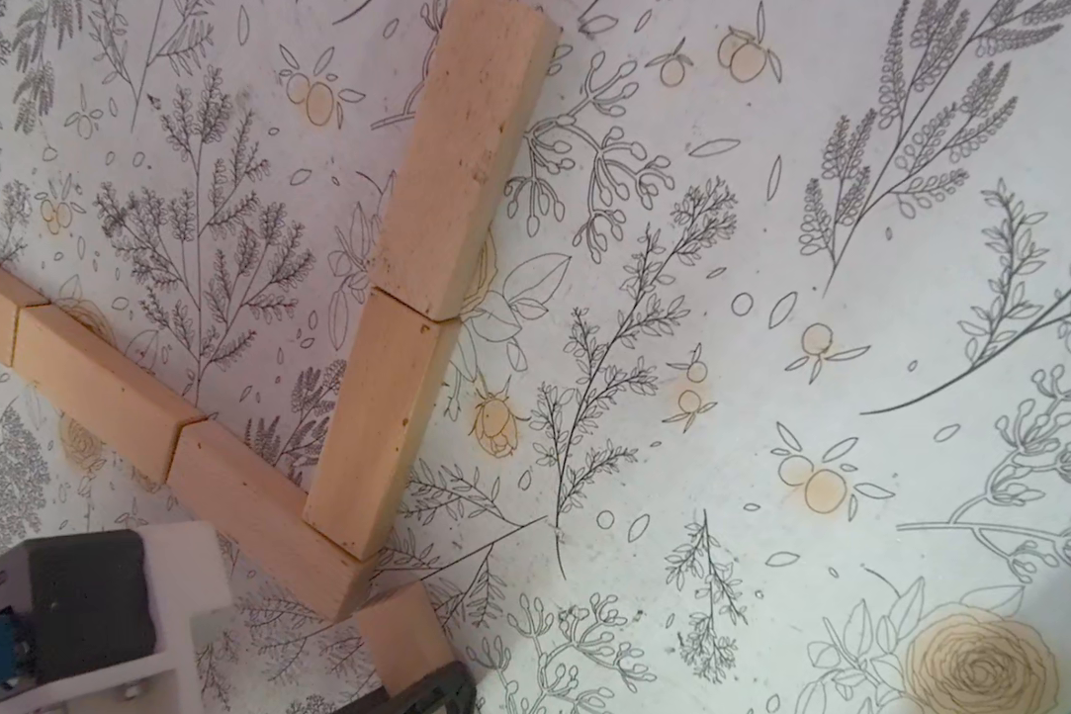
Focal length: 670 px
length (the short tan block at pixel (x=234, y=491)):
4 inches
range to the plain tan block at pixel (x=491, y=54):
8 inches
